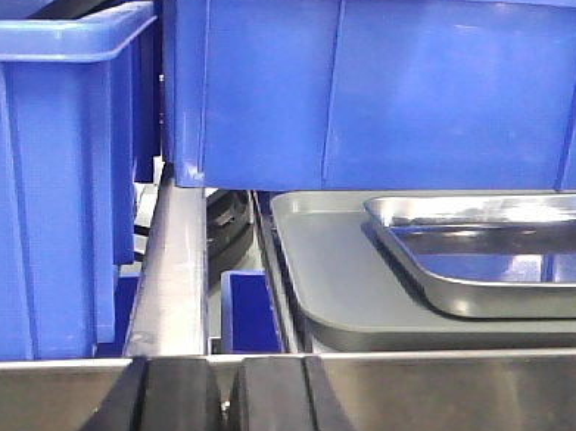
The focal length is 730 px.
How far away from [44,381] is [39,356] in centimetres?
1.7

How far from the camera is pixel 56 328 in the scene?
32.9cm

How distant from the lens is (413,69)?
22.63 inches

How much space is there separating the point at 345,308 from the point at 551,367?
0.344 feet

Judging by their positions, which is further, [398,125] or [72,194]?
[398,125]

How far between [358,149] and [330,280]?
0.180m

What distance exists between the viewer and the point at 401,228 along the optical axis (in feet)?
1.822

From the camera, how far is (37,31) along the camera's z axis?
0.278 metres

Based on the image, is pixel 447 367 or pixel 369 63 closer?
pixel 447 367

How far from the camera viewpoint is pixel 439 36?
56.9 centimetres

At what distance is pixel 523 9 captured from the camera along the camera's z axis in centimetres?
57.3

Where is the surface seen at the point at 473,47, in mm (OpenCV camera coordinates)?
(141, -129, 577)

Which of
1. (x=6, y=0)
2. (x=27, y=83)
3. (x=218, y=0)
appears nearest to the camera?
(x=27, y=83)

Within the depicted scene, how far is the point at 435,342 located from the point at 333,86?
25.2 centimetres

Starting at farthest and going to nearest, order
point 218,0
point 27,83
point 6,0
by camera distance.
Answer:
point 6,0 > point 218,0 > point 27,83

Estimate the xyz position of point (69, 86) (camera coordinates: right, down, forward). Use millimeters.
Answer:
(-91, -54, 295)

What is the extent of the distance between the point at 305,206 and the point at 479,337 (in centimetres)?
20.4

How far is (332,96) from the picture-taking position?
1.864 feet

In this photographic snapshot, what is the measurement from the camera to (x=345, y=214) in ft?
1.819

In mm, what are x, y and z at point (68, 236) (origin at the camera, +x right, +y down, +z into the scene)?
(-97, 9, 315)

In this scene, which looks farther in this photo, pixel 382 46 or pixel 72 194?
pixel 382 46

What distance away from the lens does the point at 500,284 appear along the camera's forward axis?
396 millimetres

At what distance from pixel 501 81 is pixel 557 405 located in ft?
1.025
